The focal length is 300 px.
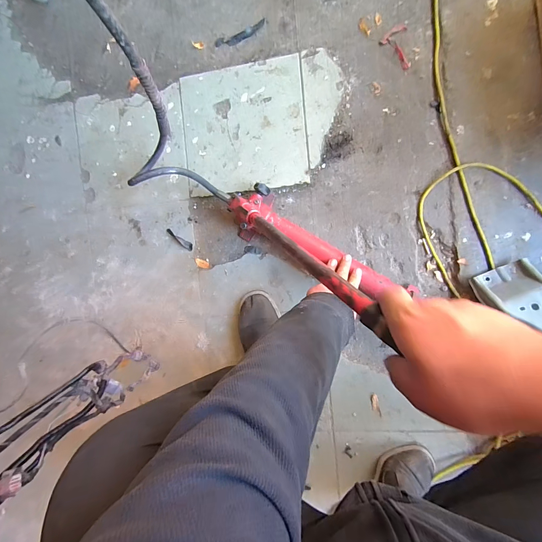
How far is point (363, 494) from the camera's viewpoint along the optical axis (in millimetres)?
377

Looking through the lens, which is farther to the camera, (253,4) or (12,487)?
(253,4)

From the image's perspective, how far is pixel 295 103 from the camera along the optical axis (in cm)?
69.6

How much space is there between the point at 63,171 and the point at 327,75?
0.732 meters

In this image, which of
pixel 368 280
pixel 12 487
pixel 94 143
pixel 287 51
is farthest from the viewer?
pixel 94 143

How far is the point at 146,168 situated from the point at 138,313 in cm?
37.3

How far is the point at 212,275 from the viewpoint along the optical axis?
2.469 ft

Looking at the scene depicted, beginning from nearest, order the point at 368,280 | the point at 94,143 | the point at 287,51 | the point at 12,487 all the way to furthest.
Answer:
the point at 12,487
the point at 368,280
the point at 287,51
the point at 94,143

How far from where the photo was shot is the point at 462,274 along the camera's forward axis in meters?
0.662

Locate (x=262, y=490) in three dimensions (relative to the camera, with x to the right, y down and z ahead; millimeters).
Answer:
(-5, 142, 191)

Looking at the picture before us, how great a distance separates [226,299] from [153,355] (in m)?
0.254

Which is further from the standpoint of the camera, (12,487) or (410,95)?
(410,95)

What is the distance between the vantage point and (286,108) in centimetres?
70.0

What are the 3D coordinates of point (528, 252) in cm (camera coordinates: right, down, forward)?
(56.4, -4.1, 64.7)

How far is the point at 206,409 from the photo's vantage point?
0.243m

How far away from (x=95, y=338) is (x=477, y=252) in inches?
38.59

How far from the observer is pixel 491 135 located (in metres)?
0.645

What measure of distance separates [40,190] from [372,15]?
0.950 metres

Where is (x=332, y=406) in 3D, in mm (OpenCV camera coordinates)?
(155, 337, 737)

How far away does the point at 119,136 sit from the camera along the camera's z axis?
777 millimetres

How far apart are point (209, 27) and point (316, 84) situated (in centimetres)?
30.8

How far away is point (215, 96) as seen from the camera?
0.726 m

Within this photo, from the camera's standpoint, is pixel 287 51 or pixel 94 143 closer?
pixel 287 51
